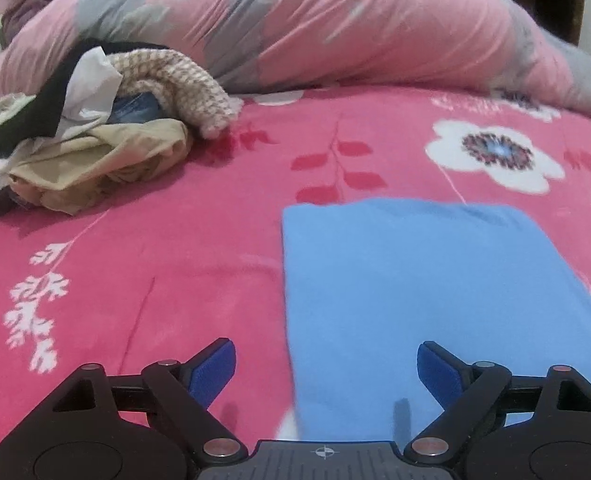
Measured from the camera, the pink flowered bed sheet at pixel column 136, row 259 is 28 cm away.
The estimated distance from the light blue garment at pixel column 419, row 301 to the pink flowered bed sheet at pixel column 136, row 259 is 23 cm.
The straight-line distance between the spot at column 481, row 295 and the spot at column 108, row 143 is 39 cm.
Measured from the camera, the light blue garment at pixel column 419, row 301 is 23 cm away.
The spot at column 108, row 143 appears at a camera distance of 34 cm.
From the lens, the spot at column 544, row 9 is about 151 cm away.
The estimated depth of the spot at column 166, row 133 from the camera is 37 cm.
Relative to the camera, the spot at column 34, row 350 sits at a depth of 20 cm.
